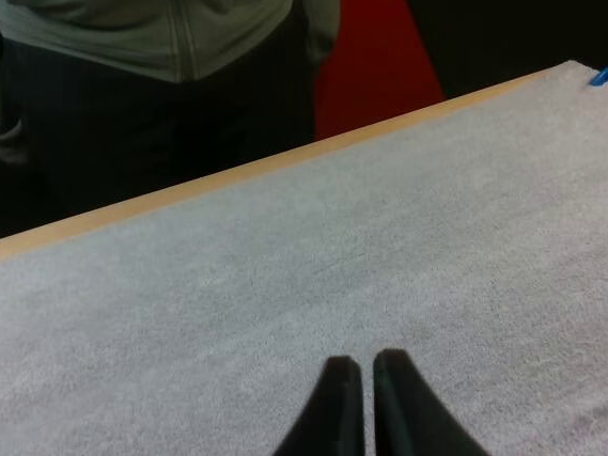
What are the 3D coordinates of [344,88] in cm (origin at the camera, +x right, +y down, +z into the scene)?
(6.7, -23.0, 107.6)

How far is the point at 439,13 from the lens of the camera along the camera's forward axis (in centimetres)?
108.3

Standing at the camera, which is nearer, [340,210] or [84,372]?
[84,372]

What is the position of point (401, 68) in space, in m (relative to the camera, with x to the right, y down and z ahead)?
(0.164, -0.269, 1.105)

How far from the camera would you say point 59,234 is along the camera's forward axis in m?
0.688

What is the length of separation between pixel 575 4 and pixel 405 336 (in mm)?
912

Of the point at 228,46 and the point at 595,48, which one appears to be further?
the point at 595,48

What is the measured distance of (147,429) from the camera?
0.463m

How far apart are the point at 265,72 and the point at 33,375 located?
0.437m

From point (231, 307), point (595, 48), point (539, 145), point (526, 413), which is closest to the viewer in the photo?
point (526, 413)

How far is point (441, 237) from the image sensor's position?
1.984 feet

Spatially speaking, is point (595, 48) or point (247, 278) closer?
point (247, 278)

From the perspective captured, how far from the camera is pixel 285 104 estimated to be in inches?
32.67

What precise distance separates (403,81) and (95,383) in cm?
78.8

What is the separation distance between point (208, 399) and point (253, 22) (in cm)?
45.0

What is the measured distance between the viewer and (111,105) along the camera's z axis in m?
0.735

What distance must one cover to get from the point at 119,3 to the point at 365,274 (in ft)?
1.229

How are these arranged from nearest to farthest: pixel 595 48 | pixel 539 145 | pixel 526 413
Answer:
pixel 526 413 → pixel 539 145 → pixel 595 48

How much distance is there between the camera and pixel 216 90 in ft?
2.509

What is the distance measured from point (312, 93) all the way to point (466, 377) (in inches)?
20.45

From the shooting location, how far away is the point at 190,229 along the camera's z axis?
0.665 metres

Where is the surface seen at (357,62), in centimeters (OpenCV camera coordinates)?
(8.7, -26.9, 106.5)

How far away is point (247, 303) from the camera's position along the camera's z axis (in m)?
0.562
